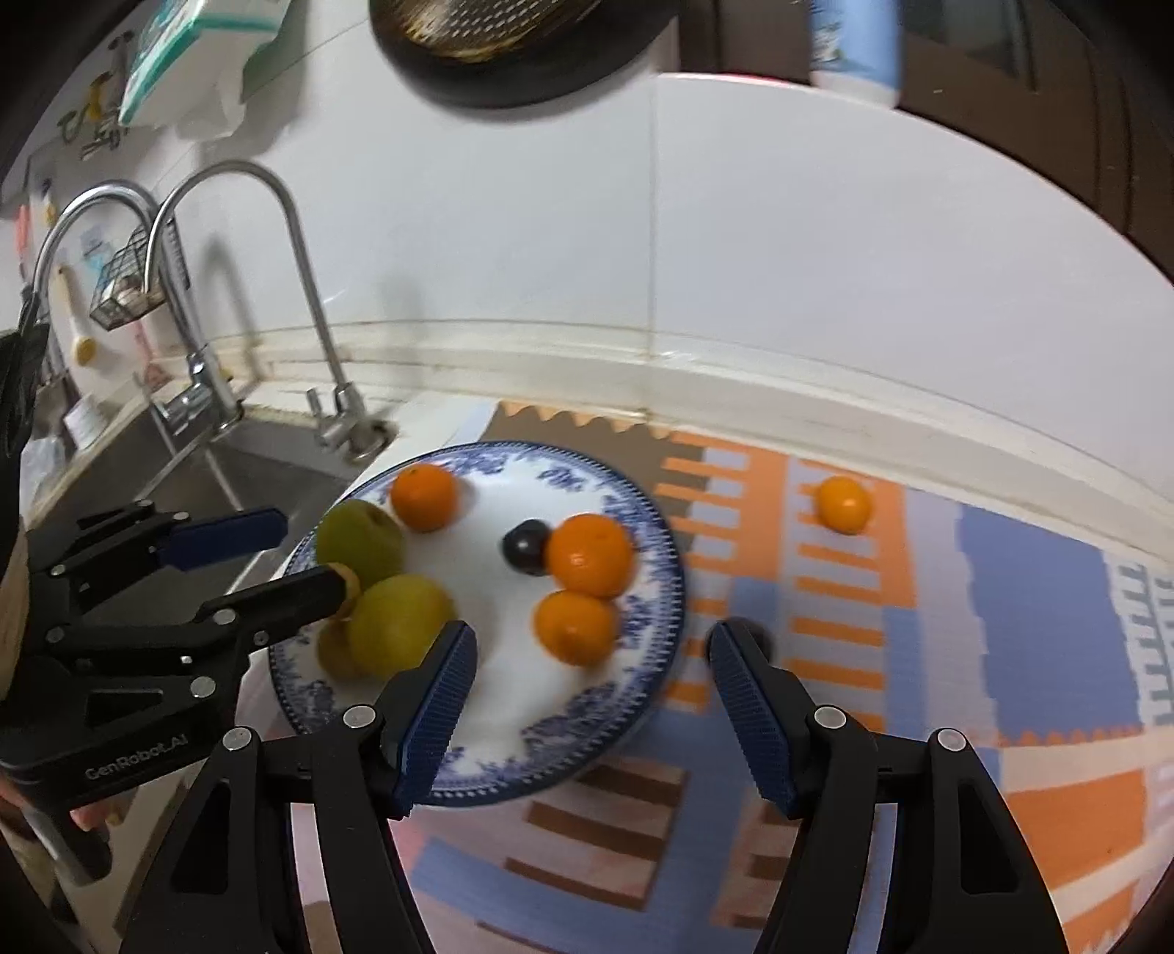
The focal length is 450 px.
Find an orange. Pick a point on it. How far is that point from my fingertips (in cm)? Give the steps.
Where the fingertips would meet: at (597, 629), depth ≈ 12.9 cm
Orange: at (588, 551), depth ≈ 19.4 cm
Ahead = object depth - fingertip depth = 19.4 - 12.9 = 6.5 cm
Right of the fingertips ≈ -0.3 cm
Down from the fingertips ≈ -1.6 cm
Distance = sqrt(ahead^2 + right^2 + down^2) = sqrt(6.5^2 + (-0.3)^2 + (-1.6)^2) = 6.7 cm
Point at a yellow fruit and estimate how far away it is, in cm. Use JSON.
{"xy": [397, 621], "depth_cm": 16.1}
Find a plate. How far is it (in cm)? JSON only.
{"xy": [536, 720], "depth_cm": 16.4}
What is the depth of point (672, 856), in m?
0.13
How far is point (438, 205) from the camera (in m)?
0.27
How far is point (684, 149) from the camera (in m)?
0.20
